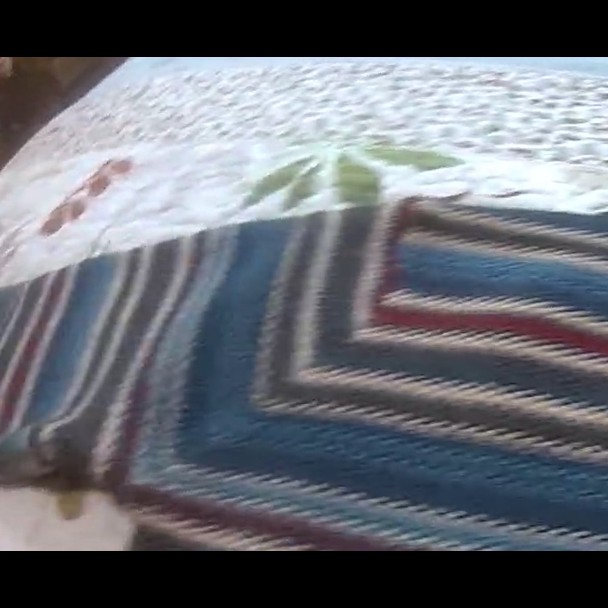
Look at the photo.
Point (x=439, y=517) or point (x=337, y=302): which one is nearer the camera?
Point (x=439, y=517).
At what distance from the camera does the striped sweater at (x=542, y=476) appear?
167 mm.
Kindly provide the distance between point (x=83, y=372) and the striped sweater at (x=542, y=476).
219 mm.
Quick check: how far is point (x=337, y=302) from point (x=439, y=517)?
109 mm.
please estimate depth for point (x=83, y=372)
262 mm.
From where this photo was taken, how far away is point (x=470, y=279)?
239 mm.
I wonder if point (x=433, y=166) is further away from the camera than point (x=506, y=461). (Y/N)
Y.
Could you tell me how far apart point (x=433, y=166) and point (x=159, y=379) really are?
225 mm.
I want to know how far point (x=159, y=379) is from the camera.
230 mm.
